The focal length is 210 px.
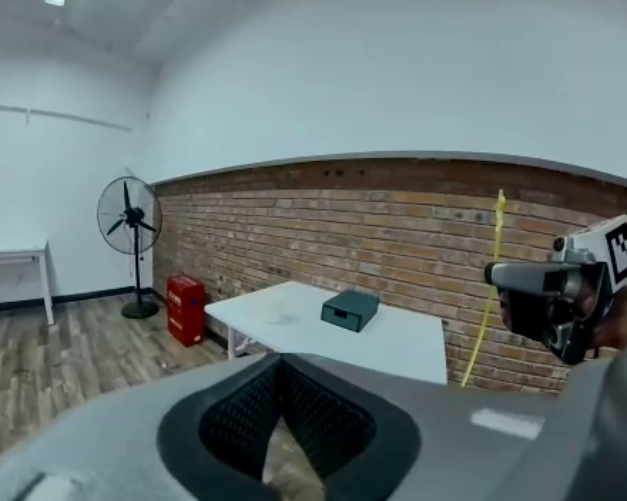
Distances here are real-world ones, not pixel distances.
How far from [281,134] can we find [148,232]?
1.726 meters

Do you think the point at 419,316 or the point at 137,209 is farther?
the point at 137,209

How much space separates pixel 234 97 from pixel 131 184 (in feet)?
4.422

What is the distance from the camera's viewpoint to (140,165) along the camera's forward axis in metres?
2.019

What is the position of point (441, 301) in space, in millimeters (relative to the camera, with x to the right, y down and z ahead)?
(568, 219, 899)

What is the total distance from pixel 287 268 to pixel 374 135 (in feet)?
2.733

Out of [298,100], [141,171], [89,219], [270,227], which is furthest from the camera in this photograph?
[141,171]

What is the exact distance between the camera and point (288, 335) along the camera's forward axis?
64.2 cm

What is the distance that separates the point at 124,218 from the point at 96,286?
1066mm

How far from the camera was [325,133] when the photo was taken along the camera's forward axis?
0.964m

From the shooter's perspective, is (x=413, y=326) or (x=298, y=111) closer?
(x=413, y=326)

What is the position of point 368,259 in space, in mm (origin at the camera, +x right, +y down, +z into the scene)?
(266, 44, 1047)

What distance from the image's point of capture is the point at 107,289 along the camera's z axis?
6.176 feet

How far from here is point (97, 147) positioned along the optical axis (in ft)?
5.010

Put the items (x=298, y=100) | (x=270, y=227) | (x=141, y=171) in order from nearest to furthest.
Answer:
(x=298, y=100) < (x=270, y=227) < (x=141, y=171)

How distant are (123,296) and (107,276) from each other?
1.090 feet

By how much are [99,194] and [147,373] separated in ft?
6.806

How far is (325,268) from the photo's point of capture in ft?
3.780

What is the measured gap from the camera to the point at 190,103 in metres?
1.509

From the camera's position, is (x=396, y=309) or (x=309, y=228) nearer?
(x=396, y=309)

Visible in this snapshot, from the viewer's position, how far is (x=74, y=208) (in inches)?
56.72

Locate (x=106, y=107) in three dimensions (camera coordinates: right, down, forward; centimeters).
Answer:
(-227.6, -169.4, 147.9)

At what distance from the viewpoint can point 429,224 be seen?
2.999 ft
